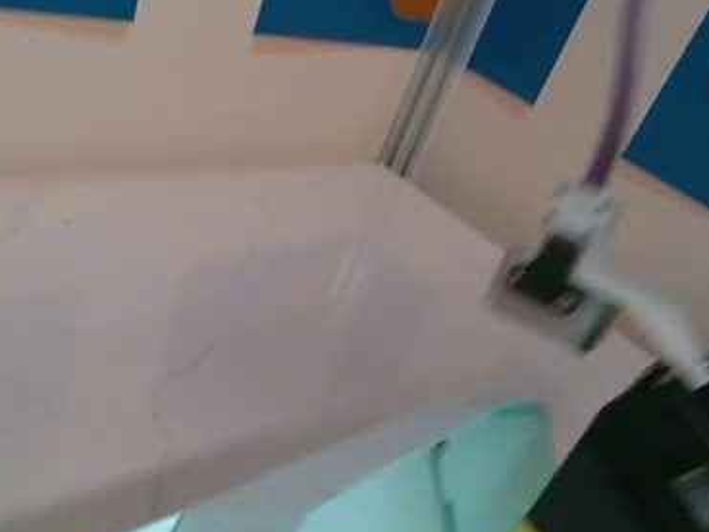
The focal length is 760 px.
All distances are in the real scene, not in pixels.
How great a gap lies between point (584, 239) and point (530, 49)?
25.06 inches

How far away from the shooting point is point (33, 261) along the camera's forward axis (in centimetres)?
50.1

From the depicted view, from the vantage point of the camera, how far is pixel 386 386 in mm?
526

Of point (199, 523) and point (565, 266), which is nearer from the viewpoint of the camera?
point (199, 523)

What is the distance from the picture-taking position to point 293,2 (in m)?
0.707

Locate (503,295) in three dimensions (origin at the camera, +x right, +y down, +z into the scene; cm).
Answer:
(5.1, 1.1, 26.4)

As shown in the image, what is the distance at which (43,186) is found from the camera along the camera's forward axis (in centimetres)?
59.1

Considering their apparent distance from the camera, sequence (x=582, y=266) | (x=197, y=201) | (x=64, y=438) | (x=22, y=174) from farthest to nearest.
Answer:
(x=197, y=201) > (x=22, y=174) > (x=64, y=438) > (x=582, y=266)

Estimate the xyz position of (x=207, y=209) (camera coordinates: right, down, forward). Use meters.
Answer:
(-0.128, -0.049, 0.656)

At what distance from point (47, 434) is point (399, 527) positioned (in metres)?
0.210

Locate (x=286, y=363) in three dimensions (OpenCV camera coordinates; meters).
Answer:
(-0.046, 0.066, 0.506)

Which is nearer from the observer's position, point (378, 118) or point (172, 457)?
point (172, 457)

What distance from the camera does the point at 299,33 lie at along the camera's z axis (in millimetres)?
733

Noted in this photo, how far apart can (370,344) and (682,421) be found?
35.6 centimetres

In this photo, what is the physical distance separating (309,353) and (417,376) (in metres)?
0.082

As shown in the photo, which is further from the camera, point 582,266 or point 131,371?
point 131,371

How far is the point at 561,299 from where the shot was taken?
0.257 metres

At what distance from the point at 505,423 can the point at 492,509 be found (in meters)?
0.035

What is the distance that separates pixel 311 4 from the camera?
2.374 feet

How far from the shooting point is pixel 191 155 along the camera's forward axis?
716 millimetres

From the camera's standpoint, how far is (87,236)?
554mm

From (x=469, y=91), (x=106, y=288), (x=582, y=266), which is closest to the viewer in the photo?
(x=582, y=266)
